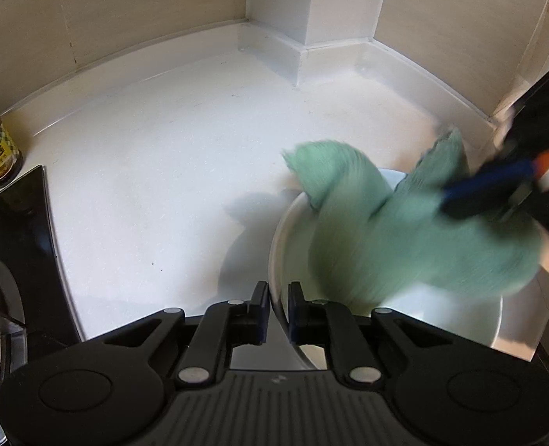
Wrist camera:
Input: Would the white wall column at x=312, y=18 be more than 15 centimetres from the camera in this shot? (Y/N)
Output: Y
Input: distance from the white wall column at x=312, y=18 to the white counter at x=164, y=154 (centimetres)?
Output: 26.4
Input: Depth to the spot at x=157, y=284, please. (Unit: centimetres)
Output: 24.5
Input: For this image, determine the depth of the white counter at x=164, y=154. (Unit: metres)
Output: 0.339
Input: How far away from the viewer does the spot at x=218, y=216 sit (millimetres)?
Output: 291
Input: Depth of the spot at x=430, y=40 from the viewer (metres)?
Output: 0.297
